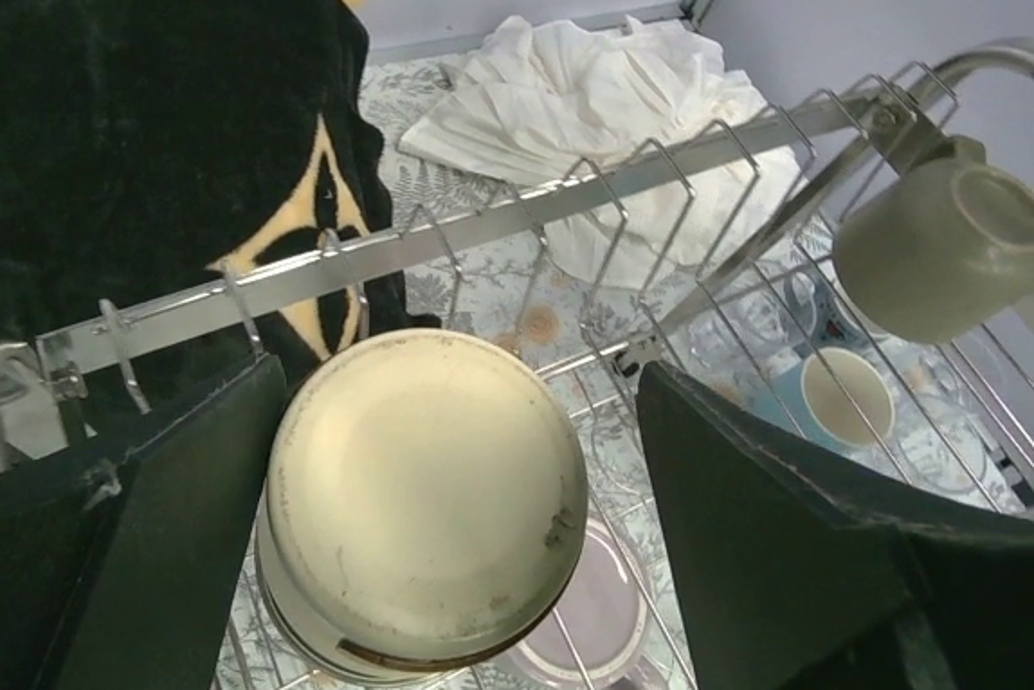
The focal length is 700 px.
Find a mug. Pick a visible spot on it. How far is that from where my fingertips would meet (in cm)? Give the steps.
Where the fingertips would meet: at (451, 371), depth ≈ 14.9 cm
Mug: at (939, 254), depth ≈ 25.8 cm
Forward = object depth - fingertip depth = 25.8 - 14.9 = 10.9 cm
Right of the fingertips ≈ 17.9 cm
Down from the fingertips ≈ -2.9 cm
Total distance = √(forward² + right² + down²) = √(10.9² + 17.9² + (-2.9)²) = 21.2 cm
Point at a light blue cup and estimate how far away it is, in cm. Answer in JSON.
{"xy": [807, 391], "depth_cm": 57.5}
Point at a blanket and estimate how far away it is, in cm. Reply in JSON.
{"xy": [126, 71], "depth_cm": 37.7}
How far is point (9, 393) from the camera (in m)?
0.18
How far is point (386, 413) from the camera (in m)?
0.14
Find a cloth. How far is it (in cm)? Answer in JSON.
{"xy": [555, 94], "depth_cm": 72.6}
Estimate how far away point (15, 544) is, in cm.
6.3
